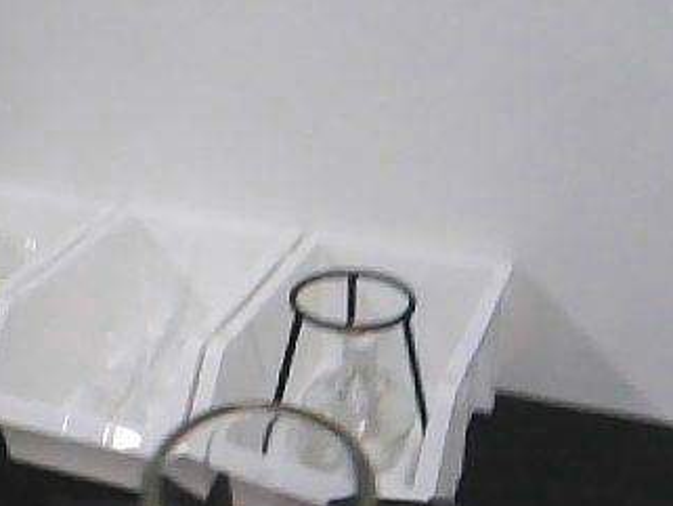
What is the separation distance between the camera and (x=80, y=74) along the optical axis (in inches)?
31.85

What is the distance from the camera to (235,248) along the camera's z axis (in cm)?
81.8

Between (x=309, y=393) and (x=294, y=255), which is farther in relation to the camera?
(x=294, y=255)

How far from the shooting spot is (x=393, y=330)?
2.163 feet

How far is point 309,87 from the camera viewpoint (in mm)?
754

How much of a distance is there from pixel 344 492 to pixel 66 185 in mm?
802

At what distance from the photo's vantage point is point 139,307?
0.838 meters

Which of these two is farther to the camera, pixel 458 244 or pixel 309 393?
pixel 458 244

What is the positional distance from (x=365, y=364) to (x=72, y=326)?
232 millimetres

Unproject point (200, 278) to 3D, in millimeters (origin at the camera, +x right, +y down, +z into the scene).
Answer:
(-111, 21, 838)

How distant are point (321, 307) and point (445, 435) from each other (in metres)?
0.141

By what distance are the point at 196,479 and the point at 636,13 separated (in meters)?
0.628

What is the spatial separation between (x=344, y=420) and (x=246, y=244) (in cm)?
19.1

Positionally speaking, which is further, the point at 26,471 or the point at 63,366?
the point at 63,366

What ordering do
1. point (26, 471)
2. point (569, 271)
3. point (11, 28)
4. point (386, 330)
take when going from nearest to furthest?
1. point (386, 330)
2. point (26, 471)
3. point (569, 271)
4. point (11, 28)

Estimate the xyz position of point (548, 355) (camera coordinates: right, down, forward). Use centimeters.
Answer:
(15.6, 7.7, 78.5)

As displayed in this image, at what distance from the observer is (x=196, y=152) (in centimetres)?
80.6

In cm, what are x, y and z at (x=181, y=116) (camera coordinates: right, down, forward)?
(-11.9, -10.5, 79.7)

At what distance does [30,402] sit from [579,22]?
1.404ft

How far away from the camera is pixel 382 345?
0.670m

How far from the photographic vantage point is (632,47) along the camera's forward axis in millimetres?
676

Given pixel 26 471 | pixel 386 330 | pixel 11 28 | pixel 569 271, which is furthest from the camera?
pixel 11 28

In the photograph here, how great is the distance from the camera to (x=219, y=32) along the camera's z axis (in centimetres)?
75.9
